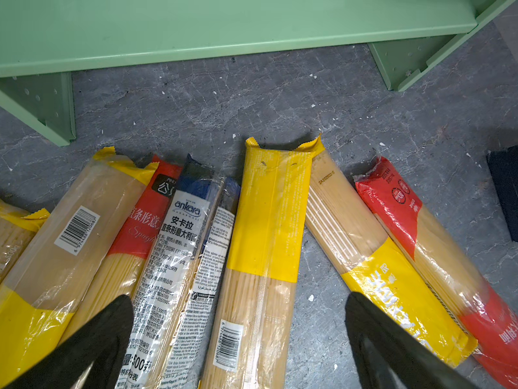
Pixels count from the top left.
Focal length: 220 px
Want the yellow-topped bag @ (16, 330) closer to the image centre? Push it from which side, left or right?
left

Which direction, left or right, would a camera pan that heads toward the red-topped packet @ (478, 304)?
right

